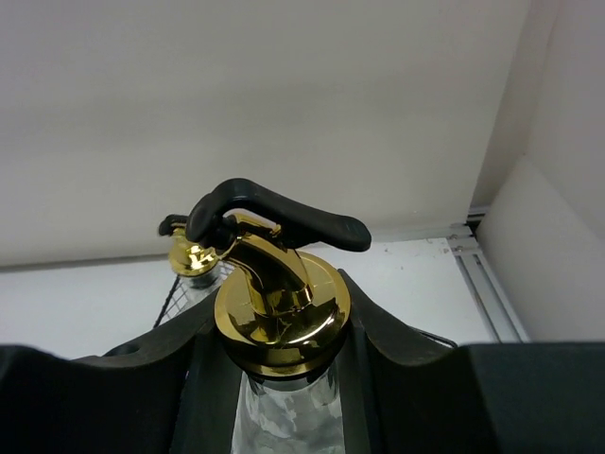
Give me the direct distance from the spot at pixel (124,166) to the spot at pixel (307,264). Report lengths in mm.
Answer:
About 552 mm.
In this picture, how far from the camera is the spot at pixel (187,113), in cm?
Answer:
About 52.8 cm.
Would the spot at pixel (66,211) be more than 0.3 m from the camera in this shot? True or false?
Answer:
True.
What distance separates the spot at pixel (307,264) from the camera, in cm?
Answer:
About 11.6 cm.
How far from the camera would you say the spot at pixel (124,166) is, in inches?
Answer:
About 22.8 in.
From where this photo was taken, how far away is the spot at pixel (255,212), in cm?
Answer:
About 8.3 cm.
